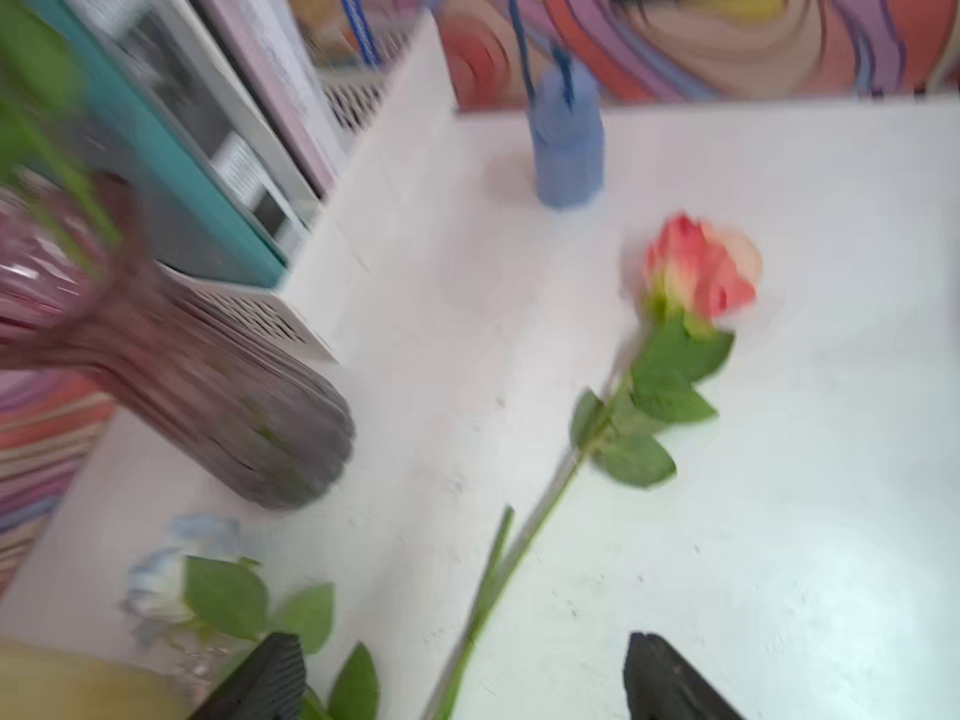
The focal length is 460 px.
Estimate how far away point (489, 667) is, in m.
0.274
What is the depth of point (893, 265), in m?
0.317
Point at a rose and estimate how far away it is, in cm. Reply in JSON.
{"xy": [701, 260], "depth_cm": 30.4}
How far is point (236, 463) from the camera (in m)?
0.292
